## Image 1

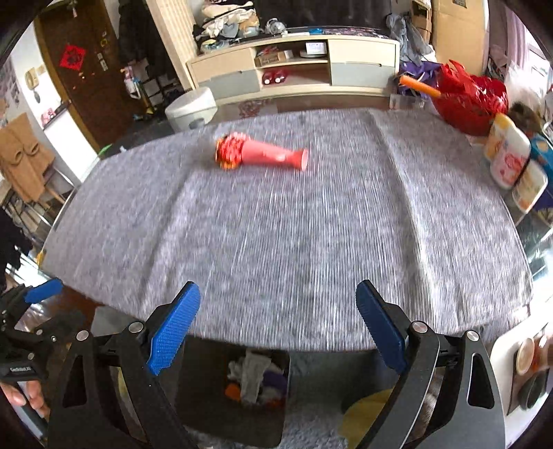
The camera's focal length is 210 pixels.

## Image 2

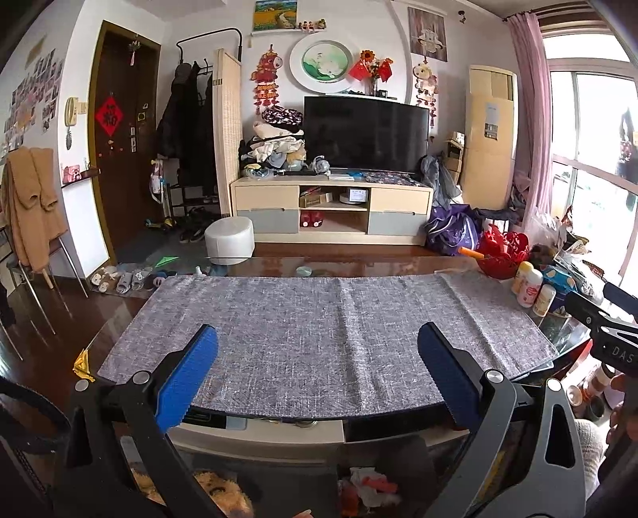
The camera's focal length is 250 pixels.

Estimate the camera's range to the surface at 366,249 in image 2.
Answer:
Approx. 69.8 in
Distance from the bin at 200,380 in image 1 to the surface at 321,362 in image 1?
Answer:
Approx. 12.9 in
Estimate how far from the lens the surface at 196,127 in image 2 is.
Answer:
Approx. 66.2 in
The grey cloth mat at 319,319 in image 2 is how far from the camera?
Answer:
Approx. 20.0 in
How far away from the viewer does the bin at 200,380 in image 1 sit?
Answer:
Approx. 17.4 in
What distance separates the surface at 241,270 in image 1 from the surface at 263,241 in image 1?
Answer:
Approx. 1.5 in
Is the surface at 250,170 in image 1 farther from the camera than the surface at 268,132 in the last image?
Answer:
No
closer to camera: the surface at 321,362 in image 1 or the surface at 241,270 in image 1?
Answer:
The surface at 241,270 in image 1
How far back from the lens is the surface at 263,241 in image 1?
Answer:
Approx. 8.9 in
